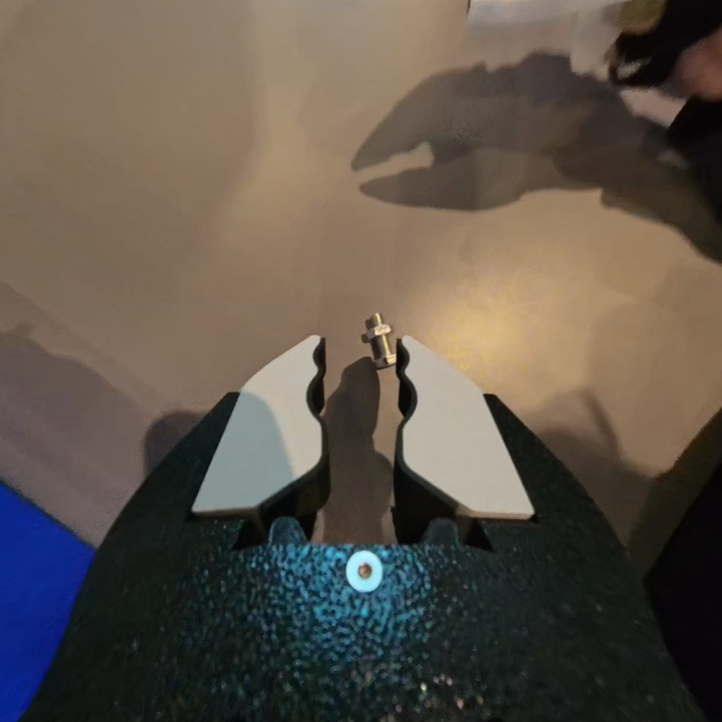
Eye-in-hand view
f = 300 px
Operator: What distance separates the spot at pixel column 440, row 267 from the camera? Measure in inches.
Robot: Maybe 7.3 in.
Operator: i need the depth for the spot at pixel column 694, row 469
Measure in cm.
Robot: I'd estimate 18.1 cm.
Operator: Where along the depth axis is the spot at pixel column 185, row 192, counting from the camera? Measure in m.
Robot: That's 0.182 m.
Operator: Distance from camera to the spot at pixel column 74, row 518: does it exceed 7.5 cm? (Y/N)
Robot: Y.
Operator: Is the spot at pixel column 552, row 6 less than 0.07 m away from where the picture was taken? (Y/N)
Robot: N.
